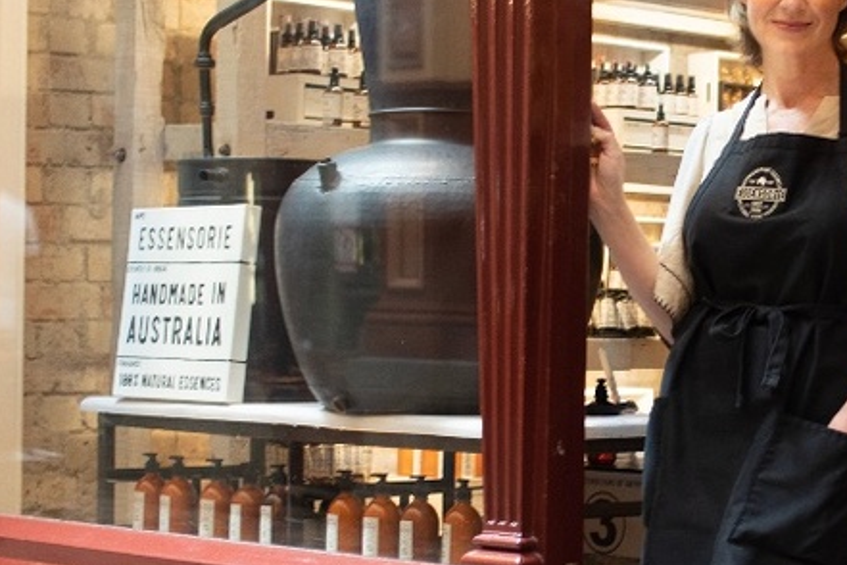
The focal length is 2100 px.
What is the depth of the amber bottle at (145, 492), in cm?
341.8
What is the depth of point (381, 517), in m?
2.95
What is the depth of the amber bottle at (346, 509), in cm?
302.0
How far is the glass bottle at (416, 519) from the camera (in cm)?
287.9
